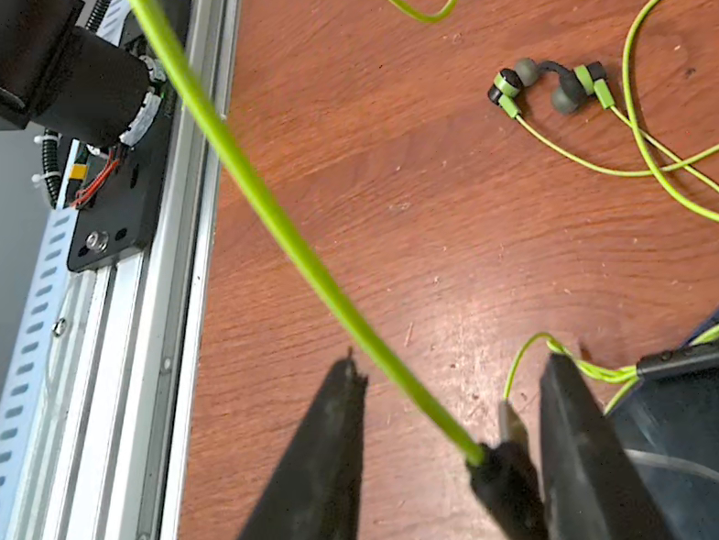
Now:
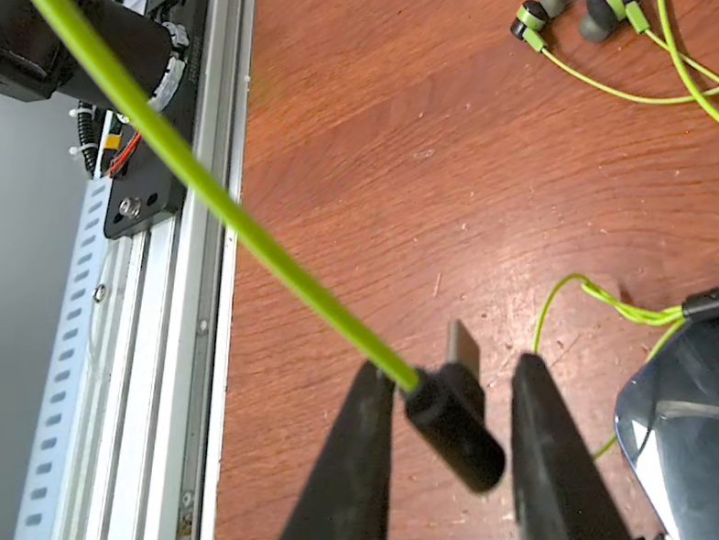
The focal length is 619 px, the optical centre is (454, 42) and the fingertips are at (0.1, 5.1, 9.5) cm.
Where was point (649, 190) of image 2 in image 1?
[610, 255]
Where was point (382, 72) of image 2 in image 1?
[361, 124]
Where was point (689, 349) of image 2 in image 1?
[641, 405]
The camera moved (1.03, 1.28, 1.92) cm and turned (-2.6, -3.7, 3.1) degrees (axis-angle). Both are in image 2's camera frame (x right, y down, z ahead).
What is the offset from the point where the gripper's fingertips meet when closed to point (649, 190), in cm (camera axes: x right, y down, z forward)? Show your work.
Same point in image 1: (610, 255)
Lens distortion: small, but non-square pixels can throw off triangulation
Depth: about 20.3 cm
Right of the camera: about 6.4 cm
Down from the camera: about 4.5 cm
From the fingertips = (right, down, depth) - fingertips = (6.4, 4.5, 20.3) - (0.1, 5.1, 9.5) = (6.3, -0.6, 10.8) cm
Would the fingertips close on that exact spot? no
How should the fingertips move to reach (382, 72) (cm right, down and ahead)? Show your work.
Same point in image 1: (361, 124)
Lens distortion: small, but non-square pixels can throw off triangulation
Depth: about 30.5 cm
Right of the camera = (x - centre x) * depth / focal length = (382 - 454) * 30.5 / 619 = -3.5 cm
Down from the camera = (y - centre y) * depth / focal length = (72 - 42) * 30.5 / 619 = 1.5 cm
From the fingertips = (right, down, depth) - fingertips = (-3.5, 1.5, 30.5) - (0.1, 5.1, 9.5) = (-3.6, -3.6, 21.0) cm
Would the fingertips close on that exact spot? no
